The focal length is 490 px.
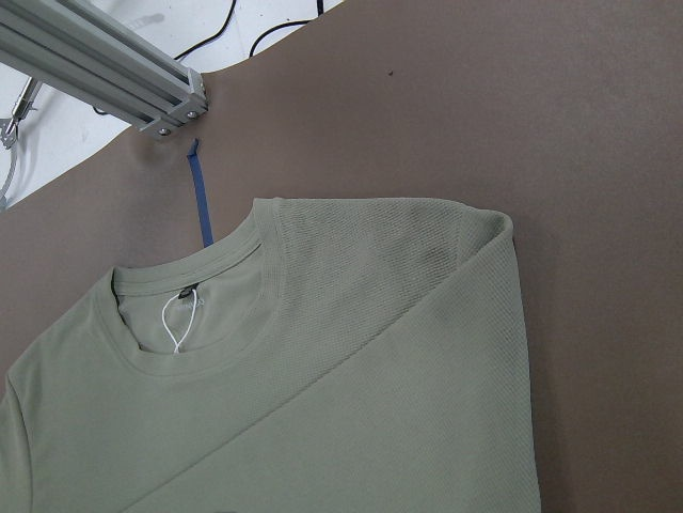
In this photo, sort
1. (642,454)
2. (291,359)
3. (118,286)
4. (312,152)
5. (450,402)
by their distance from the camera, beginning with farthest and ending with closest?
(118,286)
(312,152)
(291,359)
(450,402)
(642,454)

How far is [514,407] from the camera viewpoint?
277 mm

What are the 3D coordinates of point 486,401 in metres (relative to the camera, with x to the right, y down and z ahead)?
(0.083, 0.085, 0.285)

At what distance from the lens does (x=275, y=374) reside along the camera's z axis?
0.358 m

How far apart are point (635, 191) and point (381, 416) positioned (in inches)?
7.88

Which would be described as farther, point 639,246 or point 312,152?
point 312,152

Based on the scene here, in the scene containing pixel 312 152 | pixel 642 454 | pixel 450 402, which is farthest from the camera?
pixel 312 152

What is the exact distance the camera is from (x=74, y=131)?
0.696 metres

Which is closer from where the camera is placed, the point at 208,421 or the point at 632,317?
the point at 632,317

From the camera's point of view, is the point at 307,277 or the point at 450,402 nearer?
the point at 450,402

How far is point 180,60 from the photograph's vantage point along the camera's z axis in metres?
0.620

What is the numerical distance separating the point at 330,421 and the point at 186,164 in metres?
0.253

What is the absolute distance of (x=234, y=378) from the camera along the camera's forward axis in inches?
14.74

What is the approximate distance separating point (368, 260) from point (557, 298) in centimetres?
12.1

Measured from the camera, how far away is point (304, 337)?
353 mm

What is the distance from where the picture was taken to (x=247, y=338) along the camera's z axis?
37.5cm

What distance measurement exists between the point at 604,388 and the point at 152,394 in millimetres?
335

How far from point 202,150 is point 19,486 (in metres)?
0.364

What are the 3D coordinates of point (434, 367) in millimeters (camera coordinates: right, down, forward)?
(57, 69, 304)

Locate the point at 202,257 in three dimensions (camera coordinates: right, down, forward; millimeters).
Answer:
(-116, 2, 408)

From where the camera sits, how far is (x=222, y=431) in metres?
0.372

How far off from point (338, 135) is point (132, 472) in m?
0.320

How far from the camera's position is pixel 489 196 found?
31.2 centimetres
